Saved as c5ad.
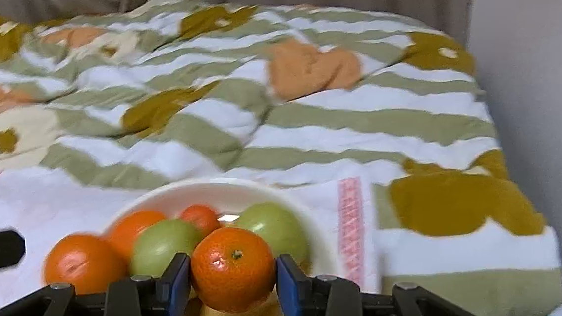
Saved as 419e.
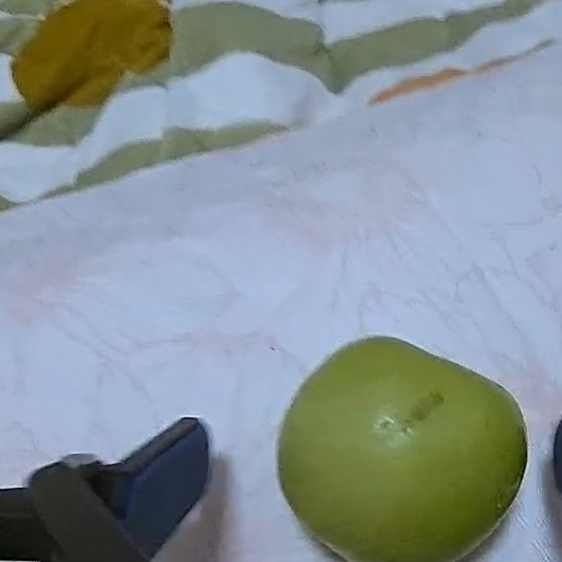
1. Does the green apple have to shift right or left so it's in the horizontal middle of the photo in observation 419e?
left
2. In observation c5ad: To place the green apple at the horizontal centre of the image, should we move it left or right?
right
